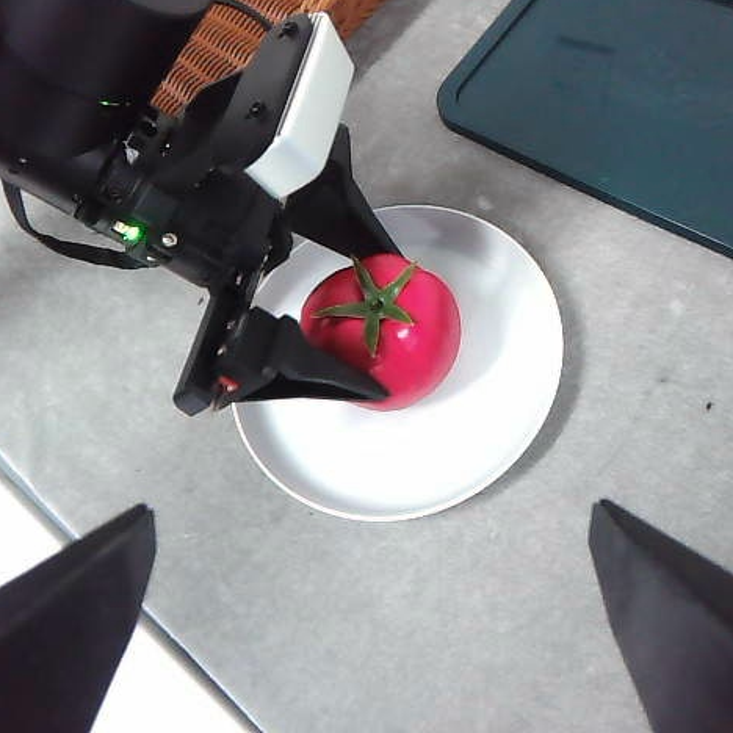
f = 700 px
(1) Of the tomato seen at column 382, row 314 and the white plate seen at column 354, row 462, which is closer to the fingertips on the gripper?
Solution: the tomato
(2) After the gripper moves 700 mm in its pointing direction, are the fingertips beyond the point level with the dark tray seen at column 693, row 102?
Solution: yes
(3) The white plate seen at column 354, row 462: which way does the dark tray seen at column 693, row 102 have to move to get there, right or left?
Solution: left
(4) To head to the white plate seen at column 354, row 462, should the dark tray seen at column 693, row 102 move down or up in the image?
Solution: down
